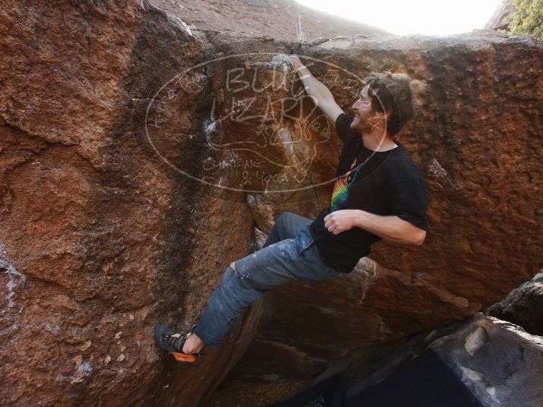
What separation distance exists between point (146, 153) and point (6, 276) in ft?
2.47

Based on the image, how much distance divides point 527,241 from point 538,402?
3.26ft

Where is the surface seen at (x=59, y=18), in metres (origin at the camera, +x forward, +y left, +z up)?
(1.44, 0.80, 0.70)

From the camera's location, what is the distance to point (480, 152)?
2074mm

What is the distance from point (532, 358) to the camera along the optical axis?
2602mm

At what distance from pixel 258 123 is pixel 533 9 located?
231 inches

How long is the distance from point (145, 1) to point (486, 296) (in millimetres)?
2769

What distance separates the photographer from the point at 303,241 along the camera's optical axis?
1.86m

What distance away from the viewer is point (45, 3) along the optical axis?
141cm

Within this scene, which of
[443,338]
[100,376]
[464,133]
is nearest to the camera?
[100,376]

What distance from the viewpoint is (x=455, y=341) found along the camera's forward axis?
2878 millimetres

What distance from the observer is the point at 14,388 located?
1.49 meters

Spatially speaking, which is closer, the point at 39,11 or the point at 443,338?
the point at 39,11

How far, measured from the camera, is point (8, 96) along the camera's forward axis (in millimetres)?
1389

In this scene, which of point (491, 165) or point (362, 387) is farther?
point (362, 387)

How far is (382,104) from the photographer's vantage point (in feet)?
5.56

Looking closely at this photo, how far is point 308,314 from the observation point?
3.33 meters

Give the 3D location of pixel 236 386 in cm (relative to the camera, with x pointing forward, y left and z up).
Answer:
(410, 38, -196)

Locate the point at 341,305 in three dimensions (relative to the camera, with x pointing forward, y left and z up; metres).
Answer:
(3.09, -0.56, -0.82)

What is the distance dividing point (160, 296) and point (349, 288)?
58.5 inches

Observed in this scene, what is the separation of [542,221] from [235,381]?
3274mm

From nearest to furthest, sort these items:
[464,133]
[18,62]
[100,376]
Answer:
[18,62] → [100,376] → [464,133]

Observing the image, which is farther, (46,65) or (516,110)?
(516,110)
